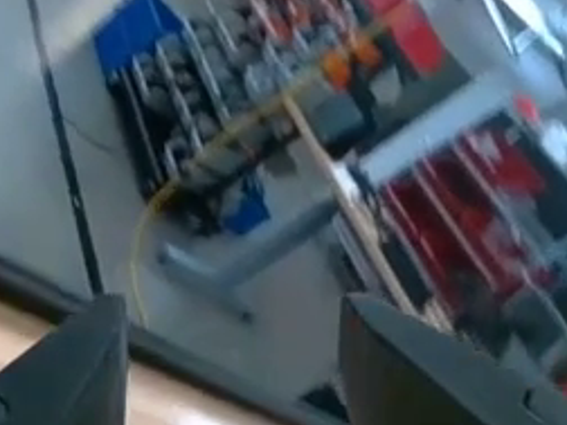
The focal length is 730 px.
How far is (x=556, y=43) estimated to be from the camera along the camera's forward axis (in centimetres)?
480.0

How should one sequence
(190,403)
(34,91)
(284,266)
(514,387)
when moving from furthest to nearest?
(284,266) → (34,91) → (190,403) → (514,387)

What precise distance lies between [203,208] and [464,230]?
8.030ft

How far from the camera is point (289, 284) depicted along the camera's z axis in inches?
169.55

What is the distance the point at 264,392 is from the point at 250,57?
2821 mm

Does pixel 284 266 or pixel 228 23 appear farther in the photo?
pixel 284 266

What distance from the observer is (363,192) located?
2.868m

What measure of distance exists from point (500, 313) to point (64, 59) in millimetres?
2262

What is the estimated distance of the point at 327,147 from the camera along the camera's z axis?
115.01 inches

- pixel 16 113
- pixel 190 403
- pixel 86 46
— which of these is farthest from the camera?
pixel 86 46

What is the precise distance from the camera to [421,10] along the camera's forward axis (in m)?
3.076

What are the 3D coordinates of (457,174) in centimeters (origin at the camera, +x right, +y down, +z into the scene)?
(122.4, -27.8, 548.9)

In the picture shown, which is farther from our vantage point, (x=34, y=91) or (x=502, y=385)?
(x=34, y=91)

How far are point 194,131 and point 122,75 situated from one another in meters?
0.754

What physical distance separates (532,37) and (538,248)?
1343 millimetres

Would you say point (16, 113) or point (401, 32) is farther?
point (401, 32)

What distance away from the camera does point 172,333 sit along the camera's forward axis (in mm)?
2687

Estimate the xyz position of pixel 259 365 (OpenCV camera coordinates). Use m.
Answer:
(-0.116, 0.674, 3.245)

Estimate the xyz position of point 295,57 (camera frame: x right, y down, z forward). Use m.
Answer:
(0.041, -0.664, 3.152)

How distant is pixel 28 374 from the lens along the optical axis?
0.245 ft

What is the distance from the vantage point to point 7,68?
2.820m

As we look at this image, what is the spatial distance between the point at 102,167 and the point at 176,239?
477 mm

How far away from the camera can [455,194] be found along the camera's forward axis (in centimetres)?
545.0
